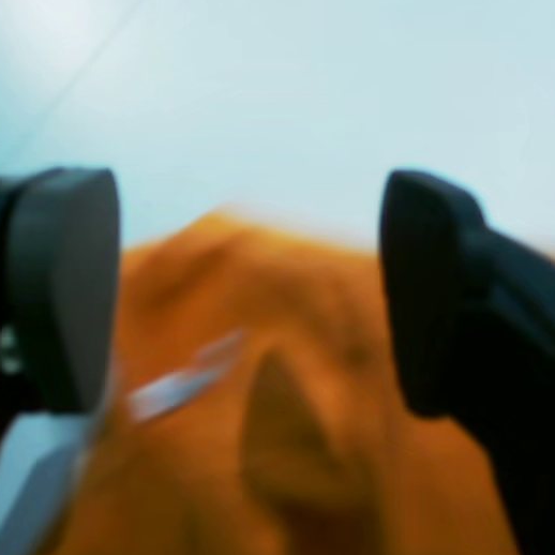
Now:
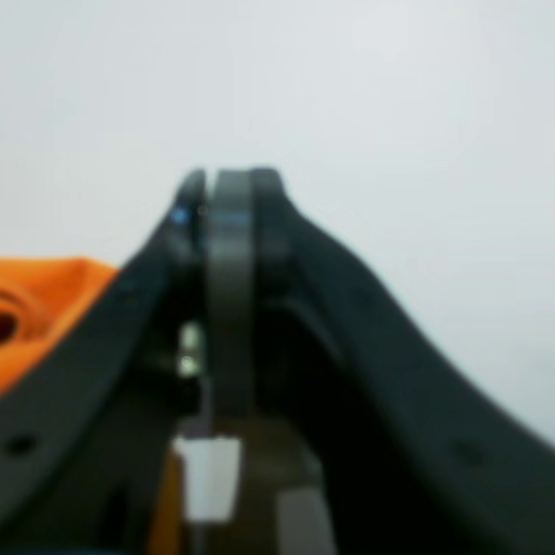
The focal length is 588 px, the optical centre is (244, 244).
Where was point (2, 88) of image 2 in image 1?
[483, 149]
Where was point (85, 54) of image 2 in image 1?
out of view
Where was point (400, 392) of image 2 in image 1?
on the gripper
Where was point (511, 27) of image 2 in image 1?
out of view
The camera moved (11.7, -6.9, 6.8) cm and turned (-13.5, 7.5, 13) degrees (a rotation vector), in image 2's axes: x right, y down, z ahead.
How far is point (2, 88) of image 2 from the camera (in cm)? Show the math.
Match in image 1: (483, 149)
Lens distortion: small
Corrected for the turn = (483, 149) rotated by (13.5, -7.5, -13) degrees = (369, -39)
Shift in x = 369 - 2 = 367 px
Pixels from centre = 369 - 244 = 125 px
Depth = (focal length * move right - pixels from centre * move ahead) / shift = (588 * 11.7 - 125 * 6.8) / 367 = (6879.6 - 850) / 367 = 6029.6 / 367 = 16.4 cm
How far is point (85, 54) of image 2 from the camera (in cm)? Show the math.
Match in image 1: out of view, so can't triangulate
Estimated depth: about 15.6 cm
